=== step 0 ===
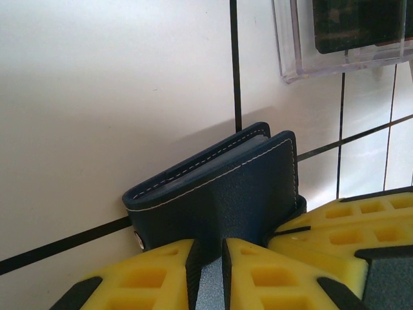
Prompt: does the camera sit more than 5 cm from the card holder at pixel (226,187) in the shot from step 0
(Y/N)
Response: Y

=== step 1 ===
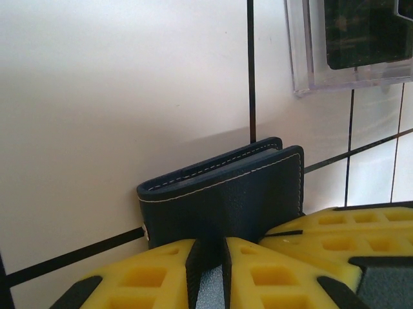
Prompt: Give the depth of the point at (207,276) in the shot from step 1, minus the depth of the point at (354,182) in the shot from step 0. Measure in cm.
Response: -10.2 cm

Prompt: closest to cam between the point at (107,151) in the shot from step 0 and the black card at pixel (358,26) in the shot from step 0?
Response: The point at (107,151) in the shot from step 0

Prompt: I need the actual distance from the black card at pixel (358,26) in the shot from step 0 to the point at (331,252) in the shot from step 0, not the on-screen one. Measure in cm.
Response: 10.3 cm

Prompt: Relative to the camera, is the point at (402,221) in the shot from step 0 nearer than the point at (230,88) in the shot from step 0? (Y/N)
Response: Y

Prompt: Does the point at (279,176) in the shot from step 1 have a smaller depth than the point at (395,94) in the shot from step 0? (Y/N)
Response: Y

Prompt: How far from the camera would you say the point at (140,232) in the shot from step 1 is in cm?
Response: 9.1 cm

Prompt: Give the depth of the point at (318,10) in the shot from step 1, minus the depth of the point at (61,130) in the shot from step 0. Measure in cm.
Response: 5.9 cm

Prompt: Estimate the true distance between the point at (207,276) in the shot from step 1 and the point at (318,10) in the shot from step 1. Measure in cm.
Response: 14.0 cm

